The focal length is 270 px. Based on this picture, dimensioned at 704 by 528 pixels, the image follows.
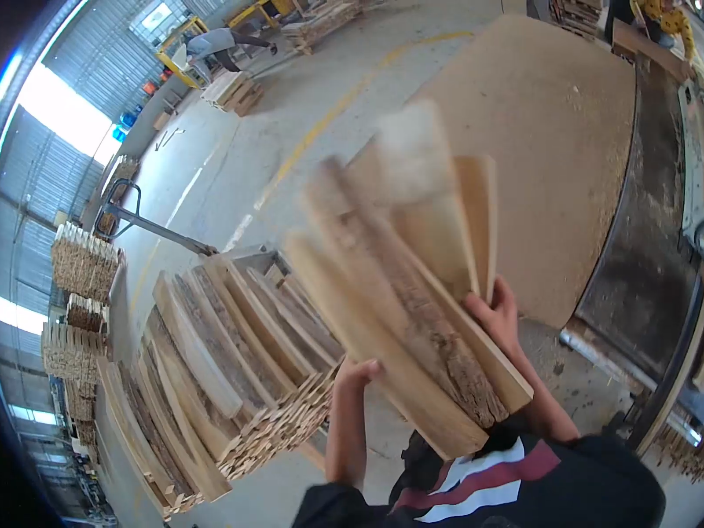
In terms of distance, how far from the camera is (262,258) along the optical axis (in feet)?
5.365

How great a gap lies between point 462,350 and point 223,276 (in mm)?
685

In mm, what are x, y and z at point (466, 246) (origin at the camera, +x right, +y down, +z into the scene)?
(167, -26, 371)

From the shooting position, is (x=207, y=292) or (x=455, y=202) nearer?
(x=455, y=202)

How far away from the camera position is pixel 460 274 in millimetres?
372

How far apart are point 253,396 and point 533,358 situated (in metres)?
1.317

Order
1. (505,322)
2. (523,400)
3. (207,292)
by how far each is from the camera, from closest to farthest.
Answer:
(523,400) → (505,322) → (207,292)

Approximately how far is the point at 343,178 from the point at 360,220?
0.229 feet

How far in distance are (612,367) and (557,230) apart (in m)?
0.421

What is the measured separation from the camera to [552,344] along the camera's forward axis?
1113mm

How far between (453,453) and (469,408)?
3.35 inches

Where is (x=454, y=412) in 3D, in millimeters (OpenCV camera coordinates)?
(128, 198, 299)

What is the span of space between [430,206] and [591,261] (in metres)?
0.505

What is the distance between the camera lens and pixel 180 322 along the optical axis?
0.582 m

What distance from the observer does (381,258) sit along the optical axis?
1.216 ft

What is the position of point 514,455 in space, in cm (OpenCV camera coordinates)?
(21.1, 26.7, 25.0)

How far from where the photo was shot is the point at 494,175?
1.192ft

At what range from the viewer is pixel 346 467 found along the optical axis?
0.391 metres

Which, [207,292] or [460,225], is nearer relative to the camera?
[460,225]

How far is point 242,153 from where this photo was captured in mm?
2439

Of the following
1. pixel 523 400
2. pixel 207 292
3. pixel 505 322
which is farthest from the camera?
pixel 207 292

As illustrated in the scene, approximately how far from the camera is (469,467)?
0.282 meters
